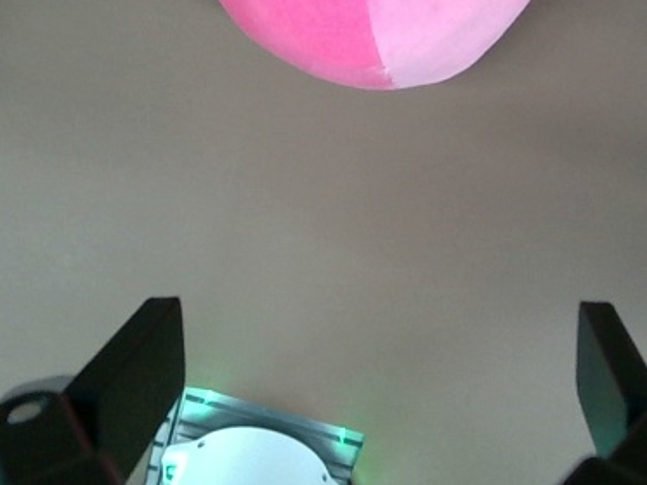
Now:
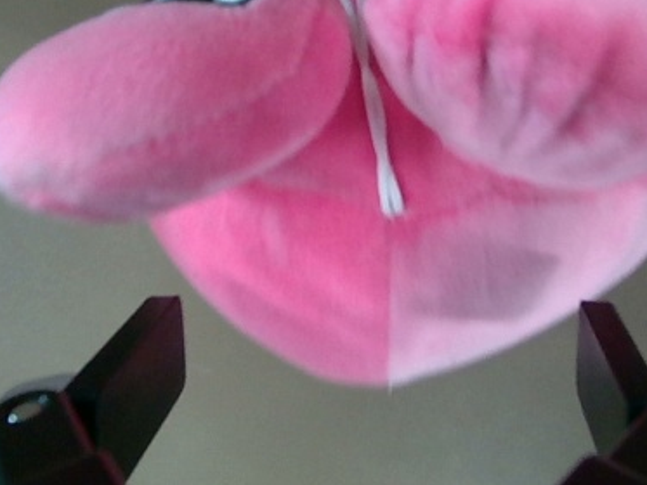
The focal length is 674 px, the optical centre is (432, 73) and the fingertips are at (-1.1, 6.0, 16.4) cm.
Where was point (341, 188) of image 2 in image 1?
out of view
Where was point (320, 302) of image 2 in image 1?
out of view
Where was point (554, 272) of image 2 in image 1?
out of view
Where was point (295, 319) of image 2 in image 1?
[323, 17]
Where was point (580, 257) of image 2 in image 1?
out of view
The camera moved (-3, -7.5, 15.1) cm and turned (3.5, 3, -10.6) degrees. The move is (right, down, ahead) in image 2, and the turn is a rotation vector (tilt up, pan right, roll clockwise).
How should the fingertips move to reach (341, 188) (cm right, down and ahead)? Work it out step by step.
Match in image 1: out of view, so can't triangulate
Estimated depth ≈ 13.3 cm
Right of the camera = (x - centre x) * depth / focal length = (341 - 432) * 13.3 / 674 = -1.8 cm
Down from the camera = (y - centre y) * depth / focal length = (188 - 73) * 13.3 / 674 = 2.3 cm
From the fingertips = (right, down, depth) - fingertips = (-1.8, 2.3, 13.3) - (-1.1, 6.0, 16.4) = (-0.7, -3.7, -3.1) cm
If I closed now, would that point be between the fingertips? no
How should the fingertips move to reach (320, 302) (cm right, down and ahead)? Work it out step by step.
Match in image 1: out of view, so can't triangulate
Estimated depth ≈ 14.5 cm
Right of the camera = (x - centre x) * depth / focal length = (320 - 432) * 14.5 / 674 = -2.4 cm
Down from the camera = (y - centre y) * depth / focal length = (302 - 73) * 14.5 / 674 = 4.9 cm
From the fingertips = (right, down, depth) - fingertips = (-2.4, 4.9, 14.5) - (-1.1, 6.0, 16.4) = (-1.3, -1.1, -1.9) cm
If I closed now, would that point be between the fingertips? maybe
